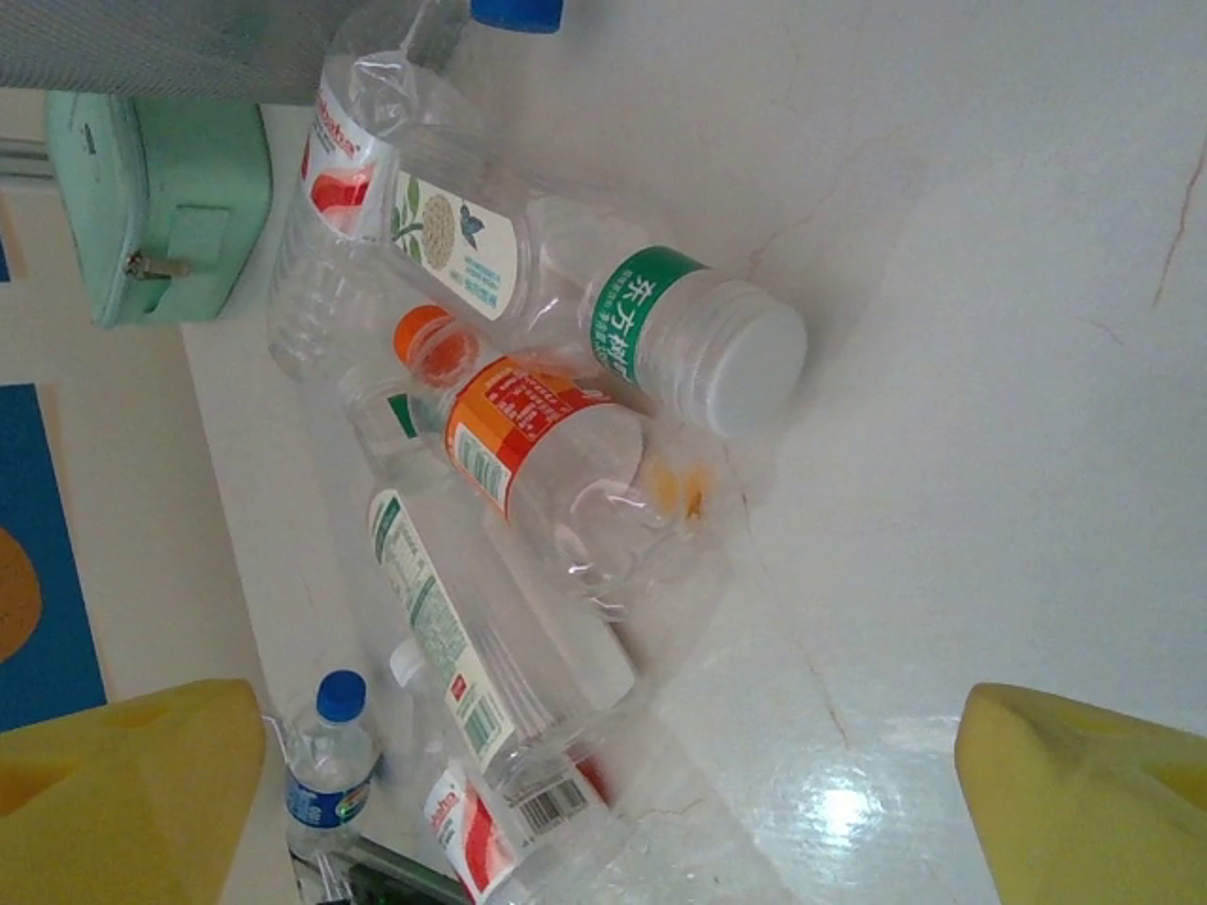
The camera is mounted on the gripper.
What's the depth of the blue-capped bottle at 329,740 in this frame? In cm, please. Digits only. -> 48.2
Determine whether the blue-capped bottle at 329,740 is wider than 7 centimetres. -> no
